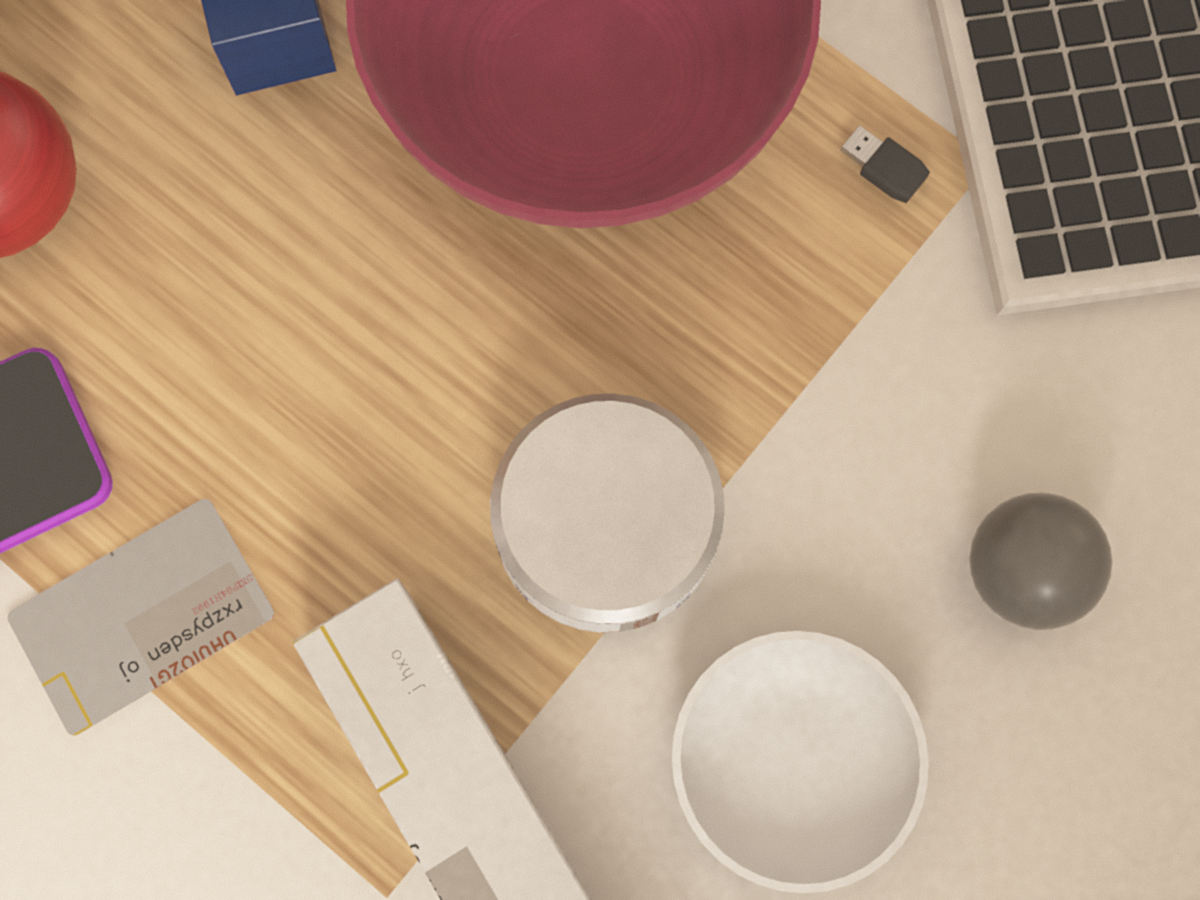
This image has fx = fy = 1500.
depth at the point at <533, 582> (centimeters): 53.1
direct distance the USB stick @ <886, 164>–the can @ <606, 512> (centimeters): 18.7
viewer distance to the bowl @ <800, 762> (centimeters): 54.8
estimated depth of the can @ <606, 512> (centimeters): 53.7
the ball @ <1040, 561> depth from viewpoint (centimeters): 52.2
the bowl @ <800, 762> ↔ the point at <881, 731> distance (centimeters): 3.2
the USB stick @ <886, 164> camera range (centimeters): 59.9
